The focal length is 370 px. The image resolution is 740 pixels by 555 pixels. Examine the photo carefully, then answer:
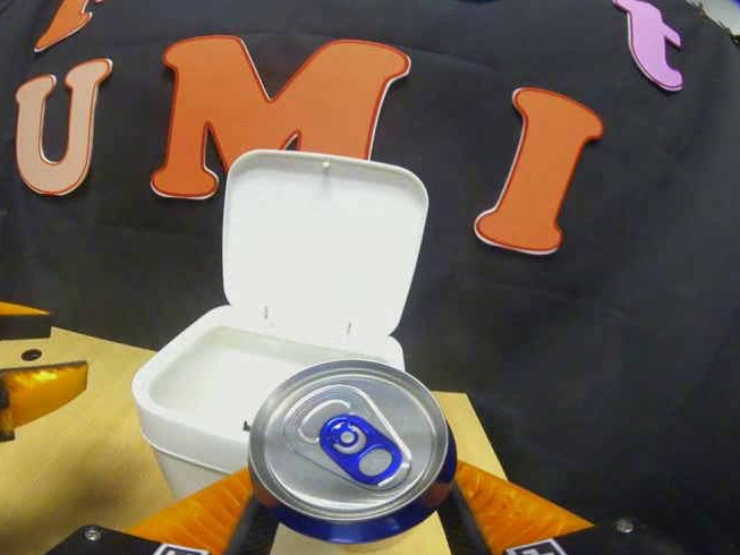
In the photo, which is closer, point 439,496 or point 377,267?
point 439,496

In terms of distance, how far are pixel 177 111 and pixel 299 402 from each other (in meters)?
0.515

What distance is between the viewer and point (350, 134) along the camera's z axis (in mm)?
462

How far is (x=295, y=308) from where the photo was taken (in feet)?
1.203

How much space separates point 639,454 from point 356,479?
83.8cm

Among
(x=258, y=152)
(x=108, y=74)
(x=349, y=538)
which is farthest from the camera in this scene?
(x=108, y=74)

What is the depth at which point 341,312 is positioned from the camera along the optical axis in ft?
1.196

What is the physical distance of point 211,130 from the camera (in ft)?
1.450

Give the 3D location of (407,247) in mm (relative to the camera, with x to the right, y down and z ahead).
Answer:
(34, -31, 330)

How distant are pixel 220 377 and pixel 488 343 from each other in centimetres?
50.0

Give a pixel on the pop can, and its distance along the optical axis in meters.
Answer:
(350, 452), 0.095 meters

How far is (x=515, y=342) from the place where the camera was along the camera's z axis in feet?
2.192

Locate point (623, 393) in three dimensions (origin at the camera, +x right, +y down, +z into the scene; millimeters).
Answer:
(523, 251, 573)

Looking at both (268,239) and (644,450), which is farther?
(644,450)

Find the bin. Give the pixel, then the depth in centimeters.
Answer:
[213,424], 19.9 centimeters

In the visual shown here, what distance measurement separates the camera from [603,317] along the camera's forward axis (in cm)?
58.7

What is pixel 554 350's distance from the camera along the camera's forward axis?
0.665 meters

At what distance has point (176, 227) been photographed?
52.4 cm

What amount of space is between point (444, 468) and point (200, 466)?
192mm
